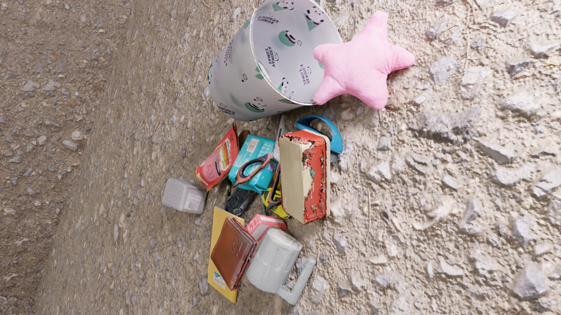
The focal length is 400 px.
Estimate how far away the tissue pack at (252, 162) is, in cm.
93.7
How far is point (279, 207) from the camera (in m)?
0.878
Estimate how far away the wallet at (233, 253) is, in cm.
85.8
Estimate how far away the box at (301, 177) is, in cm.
76.3
